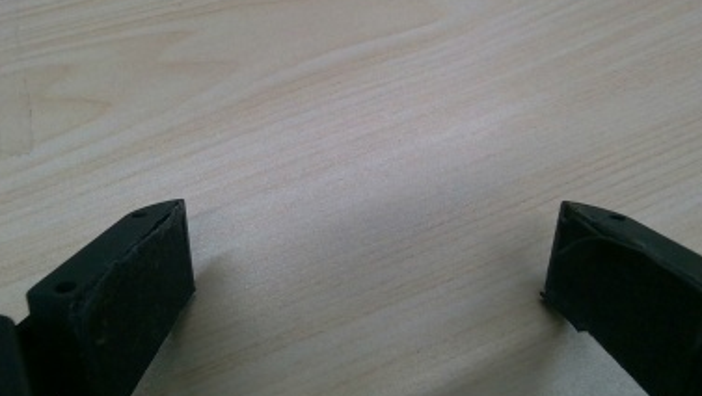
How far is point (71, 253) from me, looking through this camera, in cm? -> 9.7
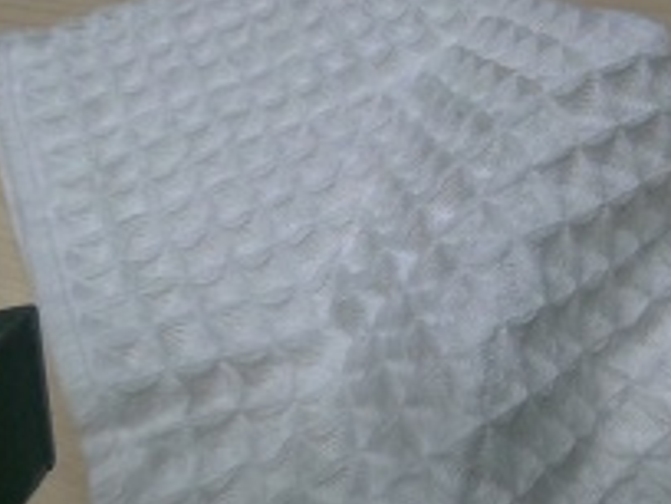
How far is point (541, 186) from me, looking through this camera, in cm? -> 13.2
